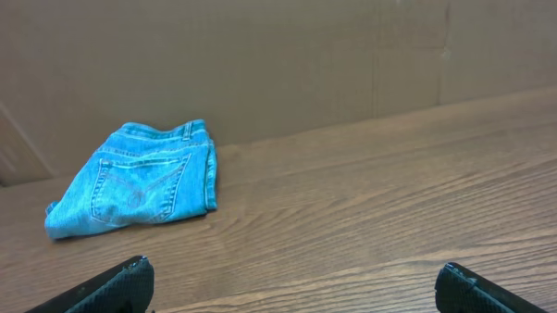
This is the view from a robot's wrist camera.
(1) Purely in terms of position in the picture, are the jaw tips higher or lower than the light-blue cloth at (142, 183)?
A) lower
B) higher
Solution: A)
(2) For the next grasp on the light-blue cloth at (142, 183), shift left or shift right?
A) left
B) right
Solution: A)
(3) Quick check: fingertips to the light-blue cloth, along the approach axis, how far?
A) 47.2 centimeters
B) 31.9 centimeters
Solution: B)
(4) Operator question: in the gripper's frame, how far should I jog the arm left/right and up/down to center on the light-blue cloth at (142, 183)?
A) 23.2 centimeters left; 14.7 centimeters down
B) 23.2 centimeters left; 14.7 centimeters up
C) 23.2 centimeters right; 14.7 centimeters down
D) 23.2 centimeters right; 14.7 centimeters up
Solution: A)
